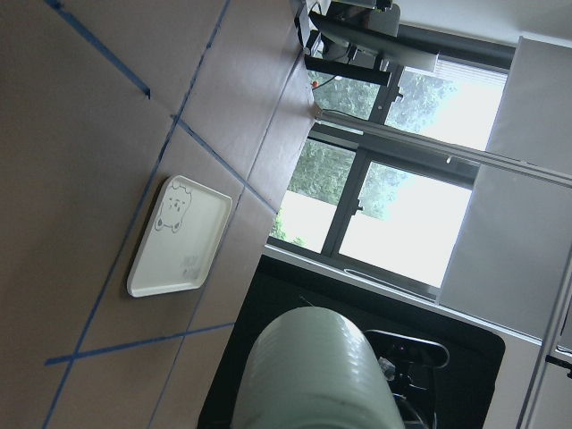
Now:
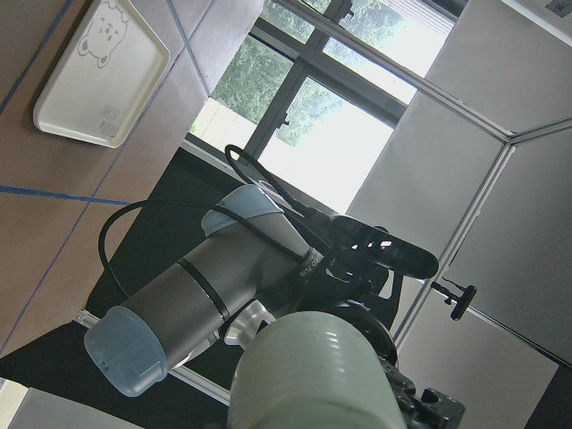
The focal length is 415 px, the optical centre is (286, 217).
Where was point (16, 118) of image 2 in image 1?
[114, 294]
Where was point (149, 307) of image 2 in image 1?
out of view
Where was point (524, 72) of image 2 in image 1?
out of view
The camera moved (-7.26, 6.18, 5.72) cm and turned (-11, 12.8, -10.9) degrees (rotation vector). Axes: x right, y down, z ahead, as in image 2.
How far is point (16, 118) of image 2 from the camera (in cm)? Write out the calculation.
In image 1: (114, 294)
Lens distortion: small
Corrected for the turn = (114, 294) rotated by (11, -12.8, 10.9) degrees = (-11, 171)
Shift in y = 171 - 118 = 53 px
Pixels from centre = 171 - 217 = -46 px
Depth = (focal length × move down - pixels from centre × move ahead) / shift = (415 × 6.18 - (-46) × 5.72) / 53 = (2564.7 - (-263.12)) / 53 = 2827.82 / 53 = 53.4 cm
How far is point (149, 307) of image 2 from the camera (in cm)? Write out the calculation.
In image 1: out of view, so can't triangulate
Depth by eye ≈ 40.4 cm
